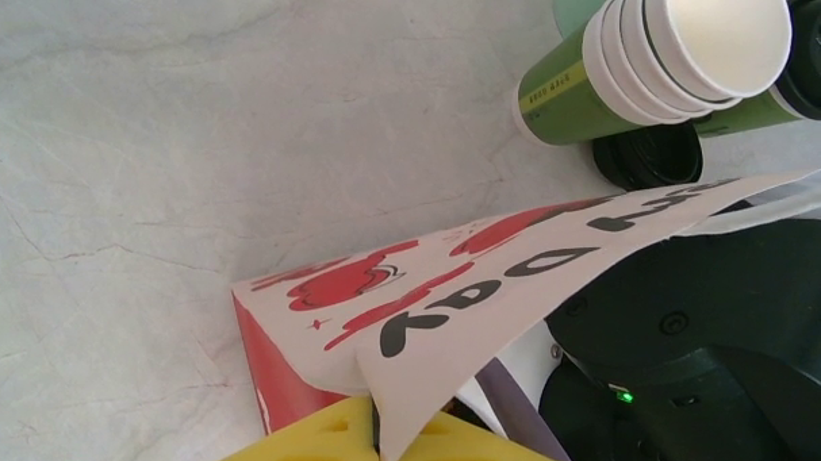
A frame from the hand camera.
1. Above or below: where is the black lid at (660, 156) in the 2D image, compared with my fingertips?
The black lid at (660, 156) appears above the fingertips in the 2D image.
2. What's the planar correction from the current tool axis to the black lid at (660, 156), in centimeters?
Move the gripper 22.0 centimeters right and 5.8 centimeters down.
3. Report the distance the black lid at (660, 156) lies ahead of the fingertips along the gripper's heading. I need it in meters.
Around 0.330 meters forward.
